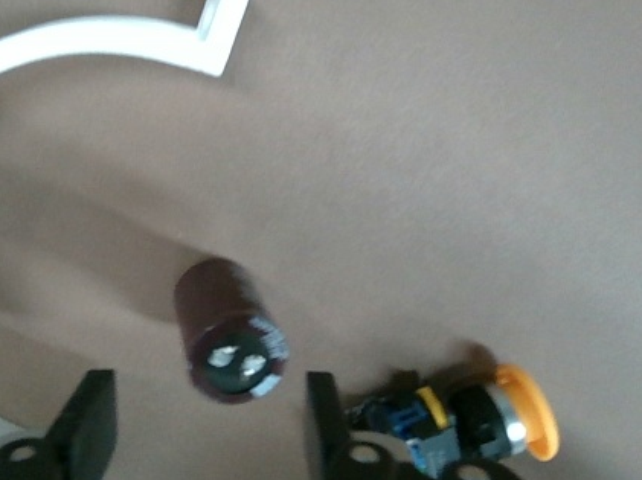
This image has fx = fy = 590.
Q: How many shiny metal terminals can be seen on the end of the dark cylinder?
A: There are two shiny terminals.
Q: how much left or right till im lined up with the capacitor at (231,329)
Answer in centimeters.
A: Right 0.6 cm
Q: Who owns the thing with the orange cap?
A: Can't tell from the photo.
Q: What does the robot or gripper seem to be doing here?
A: It seems to be getting ready to pick up one of the parts lying on the surface.
